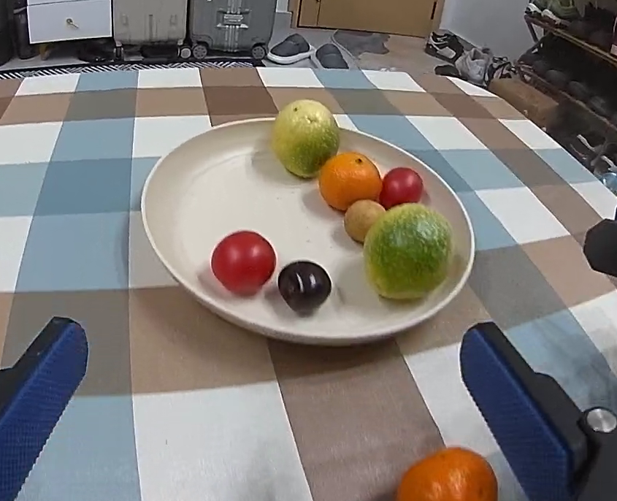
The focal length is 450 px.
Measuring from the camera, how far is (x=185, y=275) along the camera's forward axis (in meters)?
0.228

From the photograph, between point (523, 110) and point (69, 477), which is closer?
point (69, 477)

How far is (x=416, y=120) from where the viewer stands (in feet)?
1.424

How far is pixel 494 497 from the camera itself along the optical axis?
14.3 centimetres

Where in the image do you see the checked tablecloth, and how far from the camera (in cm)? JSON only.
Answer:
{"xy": [67, 202], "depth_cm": 26.4}

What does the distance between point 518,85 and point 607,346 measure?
1556mm

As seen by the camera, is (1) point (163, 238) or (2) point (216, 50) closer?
(1) point (163, 238)

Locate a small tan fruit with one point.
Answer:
[364,218]

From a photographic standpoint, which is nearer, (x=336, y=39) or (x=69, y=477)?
(x=69, y=477)

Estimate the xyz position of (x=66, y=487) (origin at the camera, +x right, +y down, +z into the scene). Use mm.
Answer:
(-92, 99, 143)

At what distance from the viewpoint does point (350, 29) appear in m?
2.247

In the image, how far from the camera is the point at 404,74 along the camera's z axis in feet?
1.734

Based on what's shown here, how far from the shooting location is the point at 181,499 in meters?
0.152

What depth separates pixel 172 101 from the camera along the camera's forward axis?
38.8cm

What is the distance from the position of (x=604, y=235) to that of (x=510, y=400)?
0.088 meters

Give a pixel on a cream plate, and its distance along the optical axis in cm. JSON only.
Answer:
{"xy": [213, 202], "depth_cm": 28.1}

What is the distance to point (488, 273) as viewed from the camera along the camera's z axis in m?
0.280

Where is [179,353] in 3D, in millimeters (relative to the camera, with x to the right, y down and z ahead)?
(-60, 50, 203)

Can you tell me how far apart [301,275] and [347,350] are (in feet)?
0.146

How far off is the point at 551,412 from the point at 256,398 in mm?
140
